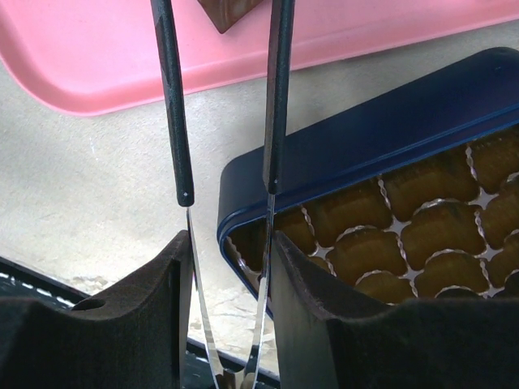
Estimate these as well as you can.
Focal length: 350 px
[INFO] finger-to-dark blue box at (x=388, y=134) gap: 3.6in
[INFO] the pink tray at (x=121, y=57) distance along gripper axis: 3.5in
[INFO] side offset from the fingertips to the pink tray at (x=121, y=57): 2.3in to the left
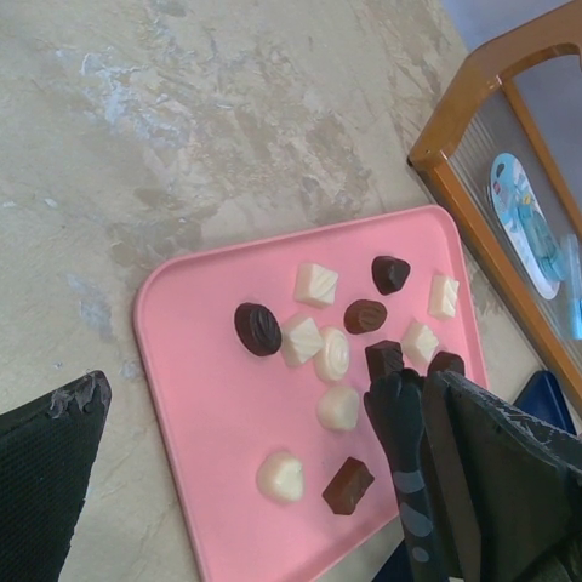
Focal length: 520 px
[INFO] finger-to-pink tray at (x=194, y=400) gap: 6.6in
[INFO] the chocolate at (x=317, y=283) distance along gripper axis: 6.3in
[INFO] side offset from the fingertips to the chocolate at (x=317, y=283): 0.7in to the right
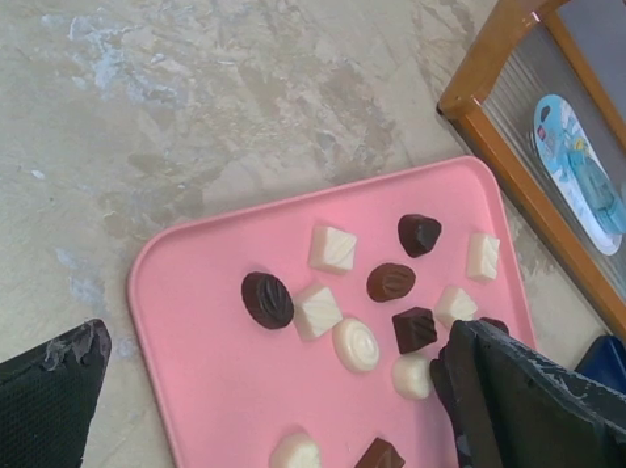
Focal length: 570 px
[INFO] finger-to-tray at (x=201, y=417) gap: 6.9in
